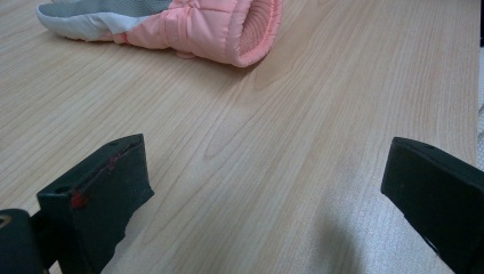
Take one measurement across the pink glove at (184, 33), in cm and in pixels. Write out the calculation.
Actual size ≈ 17.8 cm
Endpoints: (57, 33), (275, 33)
Size in the image = 275 - 57 = 218 px
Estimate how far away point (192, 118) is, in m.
0.15
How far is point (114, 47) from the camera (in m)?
0.20
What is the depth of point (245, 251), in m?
0.11
